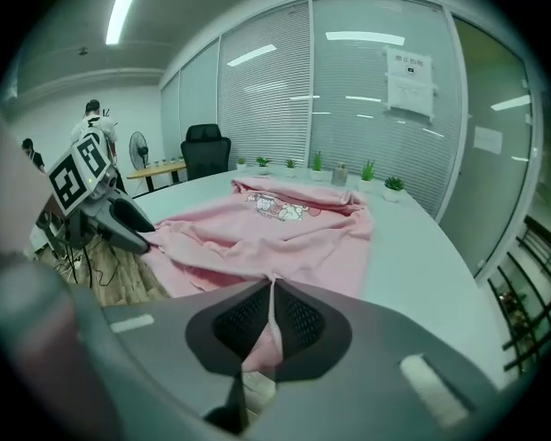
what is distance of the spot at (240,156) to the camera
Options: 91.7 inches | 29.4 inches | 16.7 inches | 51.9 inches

51.9 inches

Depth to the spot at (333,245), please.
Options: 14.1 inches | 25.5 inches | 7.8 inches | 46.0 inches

7.8 inches

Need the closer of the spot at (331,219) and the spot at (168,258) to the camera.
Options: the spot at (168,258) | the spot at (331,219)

the spot at (168,258)

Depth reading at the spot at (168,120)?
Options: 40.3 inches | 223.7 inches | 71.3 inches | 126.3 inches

71.3 inches

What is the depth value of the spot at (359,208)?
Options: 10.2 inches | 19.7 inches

10.2 inches

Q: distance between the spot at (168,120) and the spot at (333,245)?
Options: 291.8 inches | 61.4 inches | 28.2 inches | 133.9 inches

133.9 inches

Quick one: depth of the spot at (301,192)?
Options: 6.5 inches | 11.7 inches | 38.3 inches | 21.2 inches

11.7 inches

